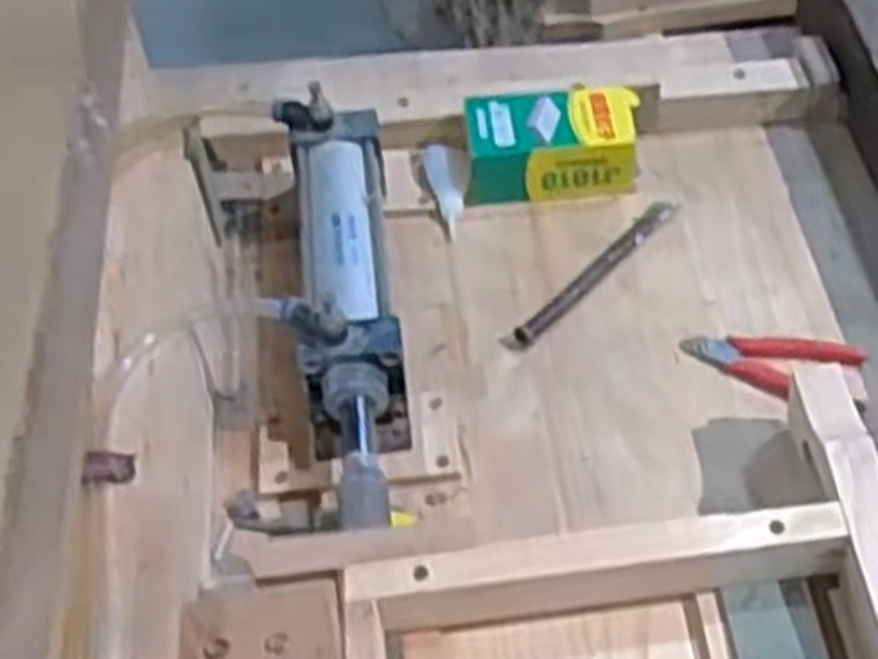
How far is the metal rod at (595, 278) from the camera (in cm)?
86.7
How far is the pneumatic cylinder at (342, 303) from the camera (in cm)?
77.8
